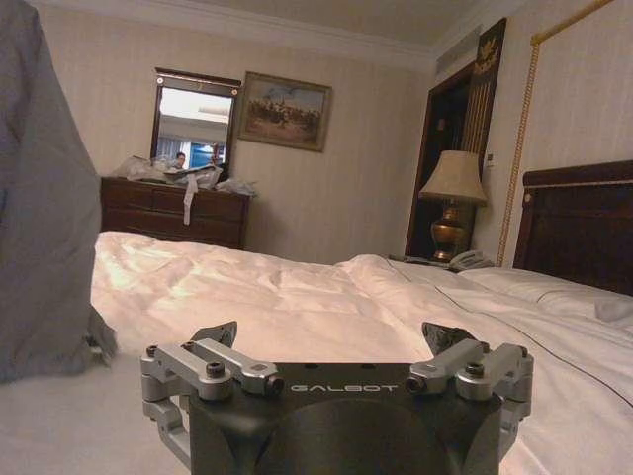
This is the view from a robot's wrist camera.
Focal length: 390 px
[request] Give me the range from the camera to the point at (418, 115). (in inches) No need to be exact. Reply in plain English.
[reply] Looking through the camera, the point at (418, 115) is about 151 inches away.
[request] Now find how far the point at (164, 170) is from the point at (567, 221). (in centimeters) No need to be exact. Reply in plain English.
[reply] The Euclidean distance from the point at (567, 221) to the point at (164, 170) measures 284 centimeters.
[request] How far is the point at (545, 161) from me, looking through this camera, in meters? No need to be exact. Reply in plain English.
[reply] The distance between the lens and the point at (545, 161) is 2.05 meters.
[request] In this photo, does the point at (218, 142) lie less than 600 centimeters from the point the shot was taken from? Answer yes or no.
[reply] yes
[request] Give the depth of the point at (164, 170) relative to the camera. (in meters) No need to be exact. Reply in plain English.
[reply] The range from the camera to the point at (164, 170) is 3.20 meters.
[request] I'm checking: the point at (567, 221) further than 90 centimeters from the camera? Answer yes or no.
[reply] yes
